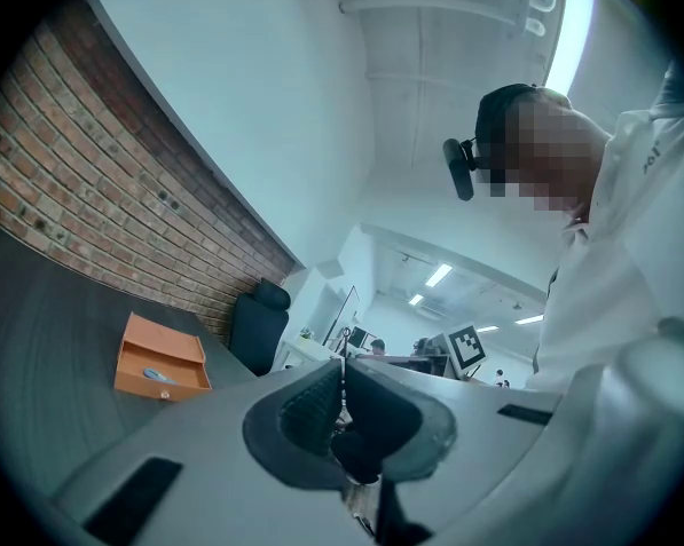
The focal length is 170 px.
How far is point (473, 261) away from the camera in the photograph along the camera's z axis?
4.689ft

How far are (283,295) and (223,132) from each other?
1.080 meters

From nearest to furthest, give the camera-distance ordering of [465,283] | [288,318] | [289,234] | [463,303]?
[289,234] < [288,318] < [465,283] < [463,303]

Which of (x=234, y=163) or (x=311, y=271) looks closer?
(x=234, y=163)

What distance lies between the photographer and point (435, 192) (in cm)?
171.6

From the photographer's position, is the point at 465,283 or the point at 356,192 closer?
the point at 356,192

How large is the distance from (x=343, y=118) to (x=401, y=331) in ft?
18.773

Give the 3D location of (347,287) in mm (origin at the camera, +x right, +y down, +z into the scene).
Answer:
(95, 247, 2853)

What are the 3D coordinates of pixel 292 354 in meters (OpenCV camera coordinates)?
(-0.432, 0.717, 1.407)

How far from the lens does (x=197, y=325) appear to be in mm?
687

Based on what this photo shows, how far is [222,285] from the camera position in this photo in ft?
3.035

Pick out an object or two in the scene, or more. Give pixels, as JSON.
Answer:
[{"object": "box", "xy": [162, 370]}]

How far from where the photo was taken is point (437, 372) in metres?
0.197

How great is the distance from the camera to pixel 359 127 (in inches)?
53.30

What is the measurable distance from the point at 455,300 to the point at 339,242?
4527mm

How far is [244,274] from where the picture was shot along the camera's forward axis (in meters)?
1.061

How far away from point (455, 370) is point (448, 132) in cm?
215.2

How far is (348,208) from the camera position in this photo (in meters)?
1.737
